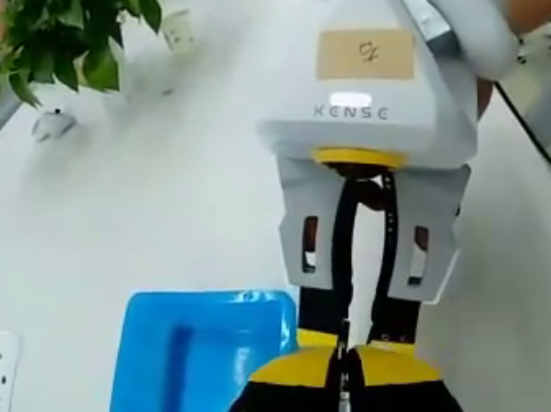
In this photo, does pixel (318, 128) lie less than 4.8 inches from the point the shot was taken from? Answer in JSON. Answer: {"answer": true}
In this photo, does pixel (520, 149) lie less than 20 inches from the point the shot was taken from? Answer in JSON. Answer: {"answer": true}
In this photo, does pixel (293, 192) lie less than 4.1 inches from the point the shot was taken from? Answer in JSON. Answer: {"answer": false}
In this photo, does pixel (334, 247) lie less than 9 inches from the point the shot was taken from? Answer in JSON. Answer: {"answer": true}
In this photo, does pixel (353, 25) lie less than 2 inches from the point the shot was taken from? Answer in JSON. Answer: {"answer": false}
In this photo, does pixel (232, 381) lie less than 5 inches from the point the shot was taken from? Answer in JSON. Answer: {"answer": false}
